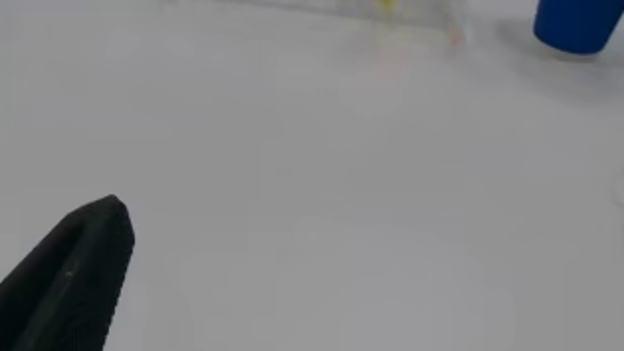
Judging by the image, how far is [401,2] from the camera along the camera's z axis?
0.534 meters

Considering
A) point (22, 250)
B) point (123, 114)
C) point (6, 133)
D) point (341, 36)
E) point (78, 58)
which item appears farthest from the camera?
point (341, 36)

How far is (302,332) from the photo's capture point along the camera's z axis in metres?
0.279

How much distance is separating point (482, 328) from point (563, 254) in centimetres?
7.7

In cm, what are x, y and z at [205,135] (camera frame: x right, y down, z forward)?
(-6.3, -2.2, 38.8)

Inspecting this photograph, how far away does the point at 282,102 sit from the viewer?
427 millimetres

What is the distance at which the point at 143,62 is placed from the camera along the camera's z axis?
44.8 cm

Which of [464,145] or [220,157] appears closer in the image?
[220,157]

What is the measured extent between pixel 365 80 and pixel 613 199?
7.15 inches

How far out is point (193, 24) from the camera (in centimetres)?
49.7

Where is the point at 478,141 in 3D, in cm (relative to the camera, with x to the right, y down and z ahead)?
(10.6, -2.1, 41.1)

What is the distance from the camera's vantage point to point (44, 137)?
37.1 cm

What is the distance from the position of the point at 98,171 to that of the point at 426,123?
205mm

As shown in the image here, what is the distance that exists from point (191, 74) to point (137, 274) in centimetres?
18.4

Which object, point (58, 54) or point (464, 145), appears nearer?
point (464, 145)

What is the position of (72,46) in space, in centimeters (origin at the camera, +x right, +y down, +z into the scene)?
(-16.3, -8.6, 45.5)

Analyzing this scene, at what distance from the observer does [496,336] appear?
0.287 metres

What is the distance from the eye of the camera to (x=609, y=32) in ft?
1.661

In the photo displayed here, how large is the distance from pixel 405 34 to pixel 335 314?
0.296 m

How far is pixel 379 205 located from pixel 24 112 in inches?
8.52

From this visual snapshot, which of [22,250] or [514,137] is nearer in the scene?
[22,250]

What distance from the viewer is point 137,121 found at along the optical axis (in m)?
0.393

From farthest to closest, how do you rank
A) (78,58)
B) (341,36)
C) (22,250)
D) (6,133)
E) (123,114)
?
1. (341,36)
2. (78,58)
3. (123,114)
4. (6,133)
5. (22,250)
